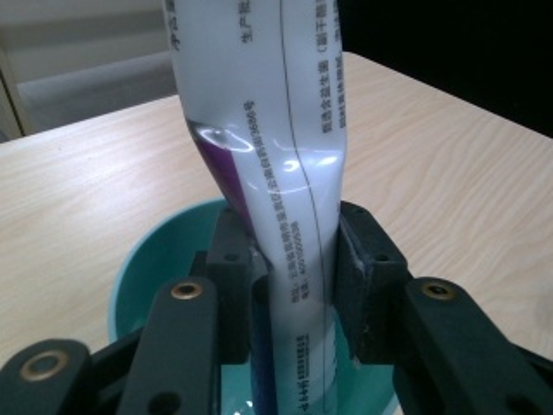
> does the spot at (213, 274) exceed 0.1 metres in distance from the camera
No.
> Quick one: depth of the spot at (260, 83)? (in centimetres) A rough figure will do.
Looks like 7 centimetres.
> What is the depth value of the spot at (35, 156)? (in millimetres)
The depth is 293 millimetres.
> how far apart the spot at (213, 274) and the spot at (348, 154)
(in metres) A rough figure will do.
Around 0.30 metres, point to point.
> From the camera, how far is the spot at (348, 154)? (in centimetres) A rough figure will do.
36 centimetres, roughly.
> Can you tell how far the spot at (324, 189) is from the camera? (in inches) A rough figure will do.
About 3 inches.
